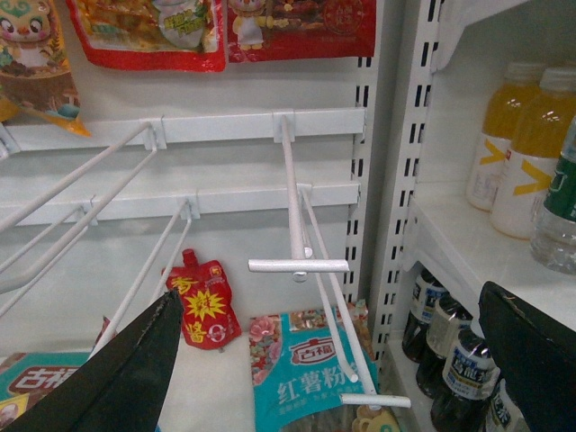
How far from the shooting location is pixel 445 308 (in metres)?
0.51

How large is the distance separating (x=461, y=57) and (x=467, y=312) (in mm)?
330

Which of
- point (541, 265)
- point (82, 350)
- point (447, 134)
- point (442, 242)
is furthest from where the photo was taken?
point (82, 350)

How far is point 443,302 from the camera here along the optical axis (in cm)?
51.5

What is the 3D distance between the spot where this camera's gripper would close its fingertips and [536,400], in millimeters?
52

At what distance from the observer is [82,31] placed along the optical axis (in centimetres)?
35.8

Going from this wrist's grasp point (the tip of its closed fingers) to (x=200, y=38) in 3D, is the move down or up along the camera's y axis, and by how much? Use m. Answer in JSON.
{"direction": "up", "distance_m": 0.212}

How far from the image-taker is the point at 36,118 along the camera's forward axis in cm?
40.7

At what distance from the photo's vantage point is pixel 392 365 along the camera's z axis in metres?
0.65

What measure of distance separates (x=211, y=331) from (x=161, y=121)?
0.33 m

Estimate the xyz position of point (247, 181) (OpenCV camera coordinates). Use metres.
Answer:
(-0.065, -0.058, 0.490)

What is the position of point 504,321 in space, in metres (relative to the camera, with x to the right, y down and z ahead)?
(0.051, 0.024, 0.090)

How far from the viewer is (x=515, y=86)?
41.9 cm

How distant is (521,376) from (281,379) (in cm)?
46.9

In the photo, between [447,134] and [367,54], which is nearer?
[367,54]

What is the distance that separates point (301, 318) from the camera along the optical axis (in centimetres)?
60.7

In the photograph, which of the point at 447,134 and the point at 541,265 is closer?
the point at 541,265

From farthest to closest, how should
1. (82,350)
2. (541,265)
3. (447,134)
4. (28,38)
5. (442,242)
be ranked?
1. (82,350)
2. (447,134)
3. (442,242)
4. (541,265)
5. (28,38)

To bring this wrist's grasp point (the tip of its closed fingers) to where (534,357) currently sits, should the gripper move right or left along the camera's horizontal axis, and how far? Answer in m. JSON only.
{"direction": "right", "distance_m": 0.044}

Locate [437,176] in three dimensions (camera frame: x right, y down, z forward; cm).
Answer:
(20.5, -7.0, 52.7)

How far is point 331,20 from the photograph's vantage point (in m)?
0.36

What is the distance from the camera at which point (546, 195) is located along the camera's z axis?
0.37 meters

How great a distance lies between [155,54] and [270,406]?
0.45m

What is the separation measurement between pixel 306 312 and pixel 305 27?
42.9 cm

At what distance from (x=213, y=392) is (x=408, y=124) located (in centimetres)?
46.7

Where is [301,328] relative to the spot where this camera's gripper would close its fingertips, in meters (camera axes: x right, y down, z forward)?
(0.001, 0.147, 0.495)

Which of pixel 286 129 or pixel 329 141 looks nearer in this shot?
pixel 286 129
